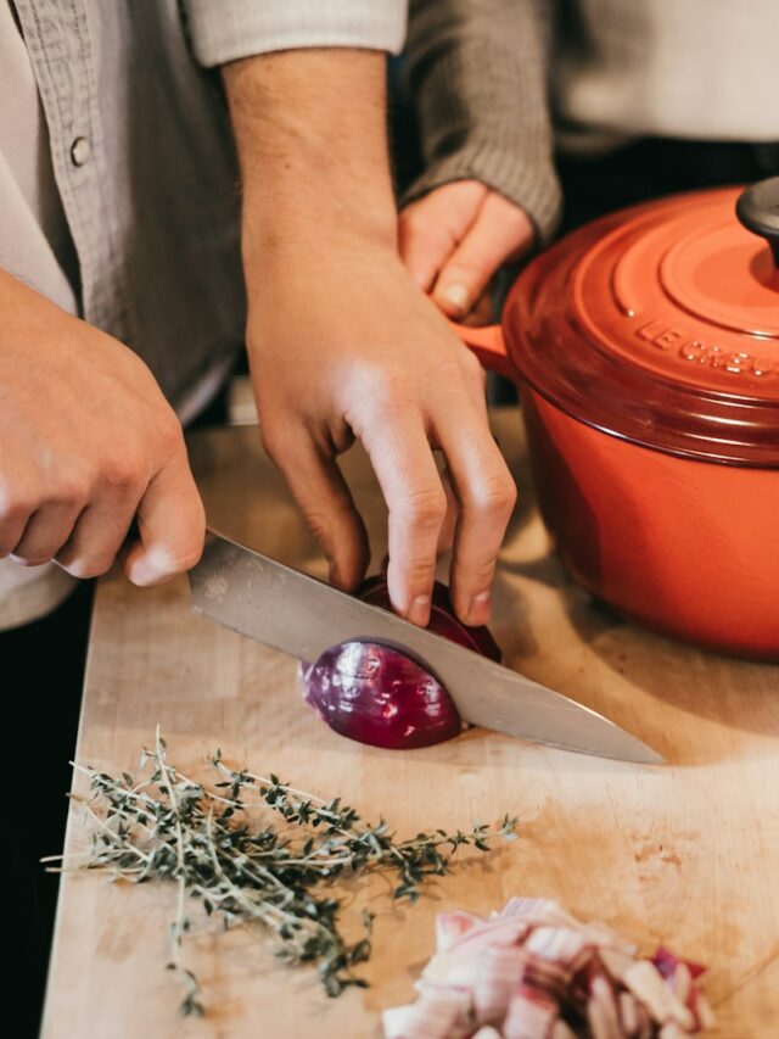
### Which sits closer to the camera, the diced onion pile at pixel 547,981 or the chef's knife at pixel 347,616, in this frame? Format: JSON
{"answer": "diced onion pile"}

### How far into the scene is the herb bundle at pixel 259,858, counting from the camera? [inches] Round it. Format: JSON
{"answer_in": 24}

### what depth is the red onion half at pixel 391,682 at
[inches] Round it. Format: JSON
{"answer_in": 26}

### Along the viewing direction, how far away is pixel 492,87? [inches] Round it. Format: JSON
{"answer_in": 31}

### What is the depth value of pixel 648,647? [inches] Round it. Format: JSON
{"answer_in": 28}

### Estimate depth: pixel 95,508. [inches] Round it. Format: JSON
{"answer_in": 24}

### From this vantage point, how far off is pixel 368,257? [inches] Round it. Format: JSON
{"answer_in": 27}

